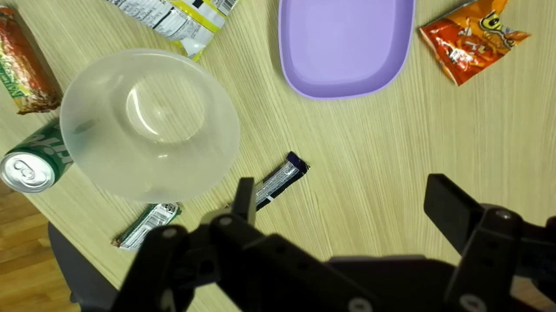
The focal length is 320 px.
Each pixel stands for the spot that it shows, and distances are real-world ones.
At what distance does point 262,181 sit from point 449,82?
34.4 cm

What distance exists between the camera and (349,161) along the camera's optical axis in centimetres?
55.0

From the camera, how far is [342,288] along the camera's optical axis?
2.89 inches

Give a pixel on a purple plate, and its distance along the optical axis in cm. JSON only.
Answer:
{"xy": [347, 89], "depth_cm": 47.5}

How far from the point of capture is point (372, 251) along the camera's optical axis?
0.67 m

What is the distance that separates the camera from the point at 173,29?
1.160 ft

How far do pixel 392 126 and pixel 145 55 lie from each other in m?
0.39

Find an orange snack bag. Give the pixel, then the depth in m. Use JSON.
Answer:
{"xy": [468, 41], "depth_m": 0.447}

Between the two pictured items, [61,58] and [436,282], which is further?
[61,58]

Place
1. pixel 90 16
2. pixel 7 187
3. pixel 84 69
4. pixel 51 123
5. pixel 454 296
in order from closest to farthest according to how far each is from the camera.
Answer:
pixel 454 296, pixel 84 69, pixel 90 16, pixel 51 123, pixel 7 187

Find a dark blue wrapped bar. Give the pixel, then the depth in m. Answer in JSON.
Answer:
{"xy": [282, 180], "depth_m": 0.520}

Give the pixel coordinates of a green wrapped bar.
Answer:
[150,225]

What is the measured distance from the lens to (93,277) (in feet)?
2.94

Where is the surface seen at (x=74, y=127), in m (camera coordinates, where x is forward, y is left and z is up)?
(0.372, 0.243, 0.030)

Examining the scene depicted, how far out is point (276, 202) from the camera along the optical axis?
1.844 ft

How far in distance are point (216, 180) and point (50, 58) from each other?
0.26 metres

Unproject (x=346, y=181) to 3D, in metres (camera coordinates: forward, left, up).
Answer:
(0.569, -0.118, -0.053)

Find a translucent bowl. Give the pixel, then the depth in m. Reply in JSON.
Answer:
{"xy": [150, 125], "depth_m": 0.460}

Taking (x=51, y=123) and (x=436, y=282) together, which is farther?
(x=51, y=123)

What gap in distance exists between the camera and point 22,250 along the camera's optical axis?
1.36 meters

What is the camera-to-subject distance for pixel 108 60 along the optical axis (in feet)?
1.21

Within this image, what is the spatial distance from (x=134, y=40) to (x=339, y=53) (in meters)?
0.28
